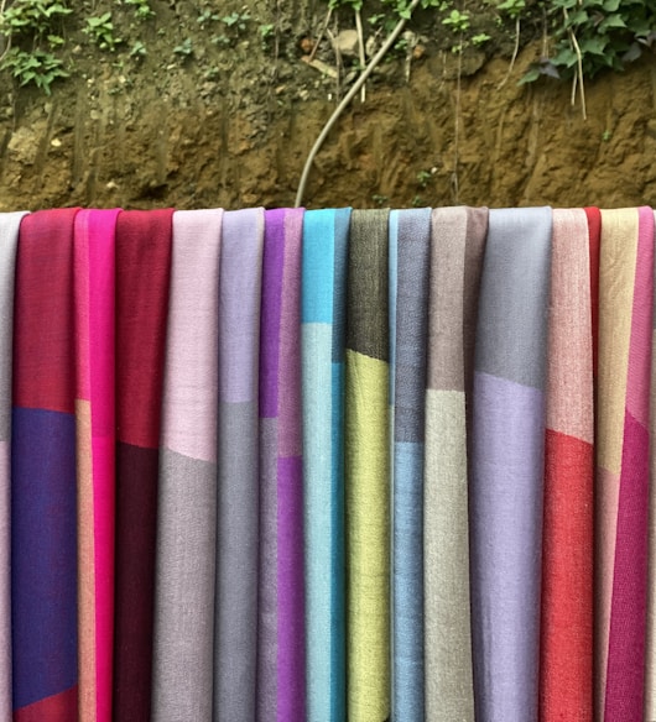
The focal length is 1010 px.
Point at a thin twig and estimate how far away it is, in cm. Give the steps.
Location: (457, 127)
Edge pixels: (454, 202), (461, 32)
Size in the image = √((461 - 454)² + (202 - 32)²) = 170 px
True size ≈ 27.0 cm
Depth = focal length × true size / size in the image = 1010 × 27.0 / 170 = 160.4 cm
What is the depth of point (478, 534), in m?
0.994
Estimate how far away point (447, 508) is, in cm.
96.0
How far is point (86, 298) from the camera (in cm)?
101.6
